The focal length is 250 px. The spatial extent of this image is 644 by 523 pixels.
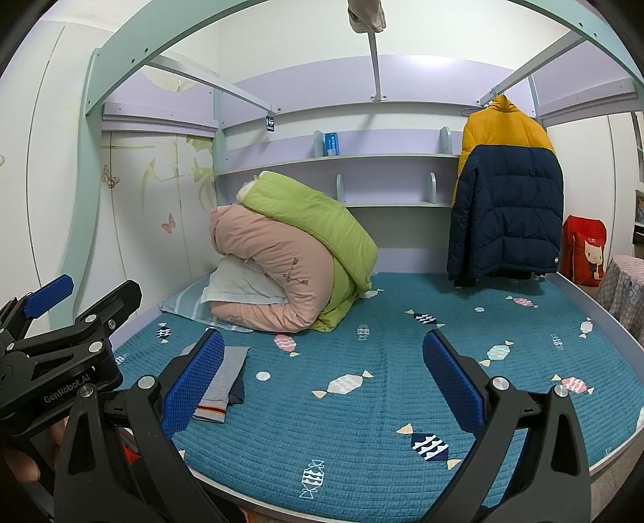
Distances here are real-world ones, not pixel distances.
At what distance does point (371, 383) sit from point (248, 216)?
68.5 cm

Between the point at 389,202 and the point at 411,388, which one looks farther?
the point at 389,202

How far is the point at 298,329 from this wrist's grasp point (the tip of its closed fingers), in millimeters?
707

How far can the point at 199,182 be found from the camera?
1191mm

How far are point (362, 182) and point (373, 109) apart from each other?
1.332ft

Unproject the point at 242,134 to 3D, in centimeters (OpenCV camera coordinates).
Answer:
(-47.0, -75.3, 128.3)

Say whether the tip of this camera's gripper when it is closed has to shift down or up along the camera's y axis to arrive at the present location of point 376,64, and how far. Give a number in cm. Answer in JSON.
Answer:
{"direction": "up", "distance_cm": 71.0}

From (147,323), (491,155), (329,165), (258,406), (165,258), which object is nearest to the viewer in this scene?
(258,406)

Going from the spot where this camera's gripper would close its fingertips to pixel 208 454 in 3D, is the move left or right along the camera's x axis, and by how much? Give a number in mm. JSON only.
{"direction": "left", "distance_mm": 247}

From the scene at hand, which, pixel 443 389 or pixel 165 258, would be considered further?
pixel 165 258

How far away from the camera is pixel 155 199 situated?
910 millimetres

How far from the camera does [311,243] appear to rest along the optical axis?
0.84m

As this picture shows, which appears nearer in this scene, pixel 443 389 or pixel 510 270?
pixel 443 389

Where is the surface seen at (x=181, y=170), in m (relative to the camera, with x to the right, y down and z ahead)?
(-0.704, -0.458, 1.046)

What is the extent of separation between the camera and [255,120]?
48.73 inches

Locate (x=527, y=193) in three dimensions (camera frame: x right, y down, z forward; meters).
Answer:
(0.833, -0.277, 0.720)

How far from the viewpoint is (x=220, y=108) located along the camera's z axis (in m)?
1.20

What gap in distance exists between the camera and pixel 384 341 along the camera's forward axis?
0.76 meters

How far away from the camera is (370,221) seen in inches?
50.16

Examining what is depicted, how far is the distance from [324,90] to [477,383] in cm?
136.2

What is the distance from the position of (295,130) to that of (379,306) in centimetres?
99.5

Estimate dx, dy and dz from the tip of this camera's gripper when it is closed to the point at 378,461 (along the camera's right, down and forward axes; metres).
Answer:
(0.113, 0.361, 0.238)

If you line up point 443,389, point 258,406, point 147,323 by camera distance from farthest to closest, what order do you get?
point 147,323
point 258,406
point 443,389

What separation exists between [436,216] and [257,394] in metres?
1.14

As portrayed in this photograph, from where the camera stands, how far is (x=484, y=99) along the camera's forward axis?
82.3cm

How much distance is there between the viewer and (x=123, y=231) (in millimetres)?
753

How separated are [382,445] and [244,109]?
1594 mm
